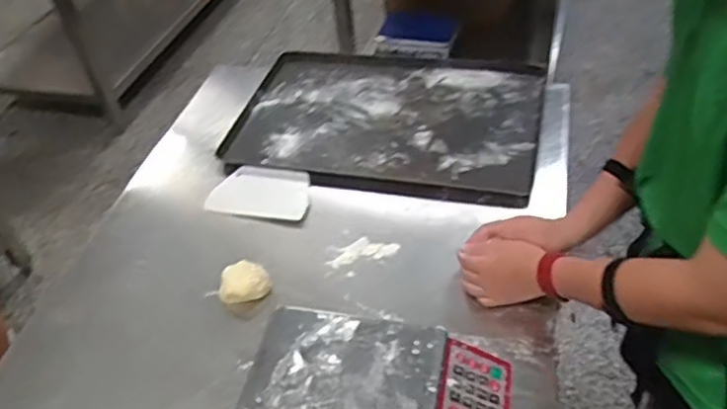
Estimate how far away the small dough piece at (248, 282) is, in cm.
99.4
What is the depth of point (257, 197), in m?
1.147
